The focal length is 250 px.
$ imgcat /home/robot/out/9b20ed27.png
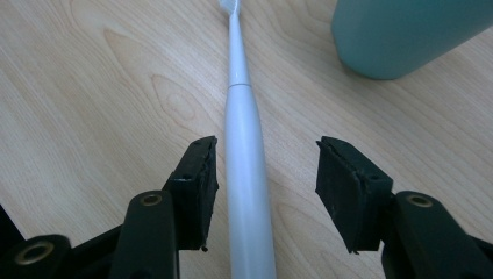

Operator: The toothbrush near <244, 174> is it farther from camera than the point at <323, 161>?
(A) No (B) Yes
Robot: B
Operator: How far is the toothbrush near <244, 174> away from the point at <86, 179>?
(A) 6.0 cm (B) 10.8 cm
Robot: B
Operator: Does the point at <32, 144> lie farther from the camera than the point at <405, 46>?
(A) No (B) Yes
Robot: B
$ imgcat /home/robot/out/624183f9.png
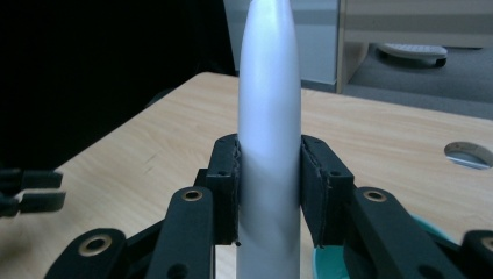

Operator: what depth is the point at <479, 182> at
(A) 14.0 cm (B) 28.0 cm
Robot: B
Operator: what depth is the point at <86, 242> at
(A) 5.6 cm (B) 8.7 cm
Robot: A
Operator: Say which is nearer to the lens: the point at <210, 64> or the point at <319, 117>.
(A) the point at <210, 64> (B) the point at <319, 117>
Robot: B
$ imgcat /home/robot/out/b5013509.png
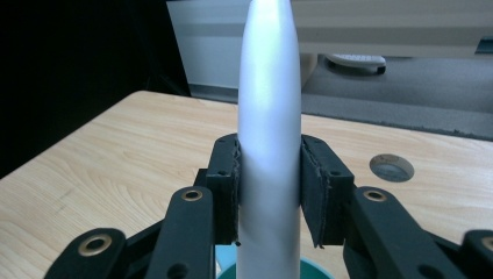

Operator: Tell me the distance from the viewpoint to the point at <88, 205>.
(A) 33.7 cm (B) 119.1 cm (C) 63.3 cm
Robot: A
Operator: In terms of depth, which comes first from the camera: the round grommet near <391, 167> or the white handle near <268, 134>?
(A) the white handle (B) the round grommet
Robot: A
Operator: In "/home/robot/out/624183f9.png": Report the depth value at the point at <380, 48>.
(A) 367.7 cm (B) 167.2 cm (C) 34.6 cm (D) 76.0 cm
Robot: B
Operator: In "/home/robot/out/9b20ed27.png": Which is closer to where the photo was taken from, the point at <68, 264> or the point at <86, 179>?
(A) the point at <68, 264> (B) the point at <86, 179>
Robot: A
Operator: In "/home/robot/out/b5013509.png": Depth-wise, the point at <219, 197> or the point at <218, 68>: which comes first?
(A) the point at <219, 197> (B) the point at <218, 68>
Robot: A
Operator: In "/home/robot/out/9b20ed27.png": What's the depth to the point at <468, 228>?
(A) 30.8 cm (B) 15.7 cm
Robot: B
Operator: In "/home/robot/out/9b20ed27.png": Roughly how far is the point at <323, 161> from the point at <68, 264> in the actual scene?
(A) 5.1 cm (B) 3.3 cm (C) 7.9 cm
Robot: C
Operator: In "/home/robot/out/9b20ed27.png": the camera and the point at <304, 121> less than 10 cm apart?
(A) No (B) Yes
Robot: A
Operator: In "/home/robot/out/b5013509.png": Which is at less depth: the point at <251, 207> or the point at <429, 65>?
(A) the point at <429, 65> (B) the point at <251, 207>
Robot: B
